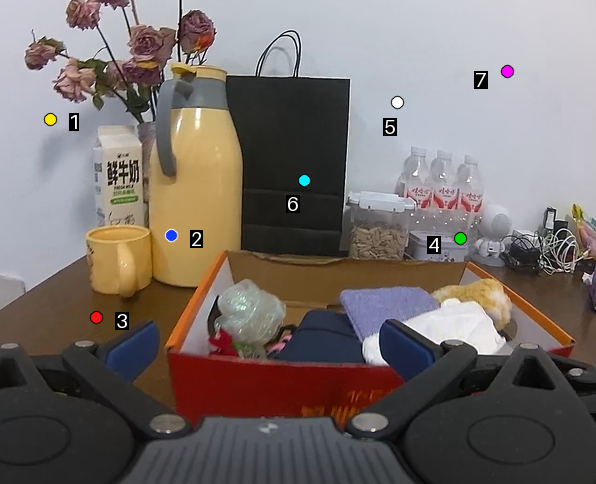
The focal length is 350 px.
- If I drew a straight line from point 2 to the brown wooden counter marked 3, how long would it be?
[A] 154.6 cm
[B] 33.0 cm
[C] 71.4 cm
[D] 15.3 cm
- D
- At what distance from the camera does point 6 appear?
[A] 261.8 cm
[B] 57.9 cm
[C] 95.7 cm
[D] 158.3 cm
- B
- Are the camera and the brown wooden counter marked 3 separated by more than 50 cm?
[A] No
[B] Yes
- A
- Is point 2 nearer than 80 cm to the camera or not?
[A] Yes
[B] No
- A
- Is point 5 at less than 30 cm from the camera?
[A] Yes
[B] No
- B
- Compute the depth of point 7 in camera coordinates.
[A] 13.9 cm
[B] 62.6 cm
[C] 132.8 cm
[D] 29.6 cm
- B
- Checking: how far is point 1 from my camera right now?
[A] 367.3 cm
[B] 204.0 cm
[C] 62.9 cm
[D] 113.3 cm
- C
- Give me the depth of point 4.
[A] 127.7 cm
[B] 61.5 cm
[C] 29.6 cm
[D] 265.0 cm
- B
